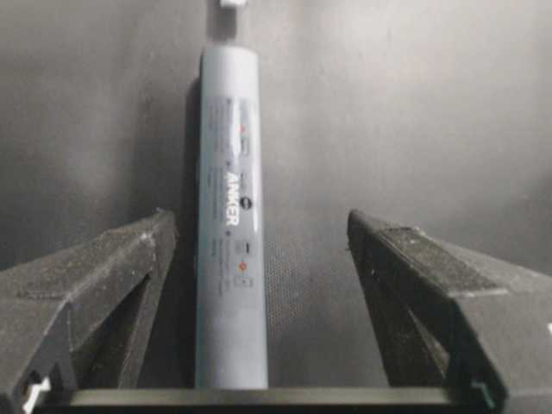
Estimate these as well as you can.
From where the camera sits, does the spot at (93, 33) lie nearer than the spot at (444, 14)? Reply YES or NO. YES
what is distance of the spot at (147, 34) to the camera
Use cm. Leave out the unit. 24.9
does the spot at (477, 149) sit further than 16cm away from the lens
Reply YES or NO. YES
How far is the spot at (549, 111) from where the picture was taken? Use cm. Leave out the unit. 26.6
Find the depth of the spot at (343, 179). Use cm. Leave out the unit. 24.1
